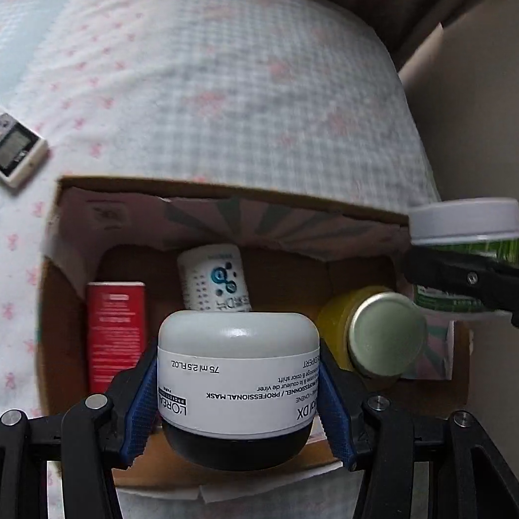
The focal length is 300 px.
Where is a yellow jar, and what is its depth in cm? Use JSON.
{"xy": [377, 336], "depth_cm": 20.4}
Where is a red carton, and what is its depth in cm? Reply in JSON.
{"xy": [116, 330], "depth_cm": 19.8}
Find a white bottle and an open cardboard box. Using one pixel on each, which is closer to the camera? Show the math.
White bottle: pixel (213, 278), depth: about 22.2 cm
Open cardboard box: pixel (51, 321), depth: about 14.4 cm
Compare the depths: 14.4 < 22.2
Closer: open cardboard box
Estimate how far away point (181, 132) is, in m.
0.296
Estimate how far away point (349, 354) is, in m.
0.209
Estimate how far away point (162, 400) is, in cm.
9.6
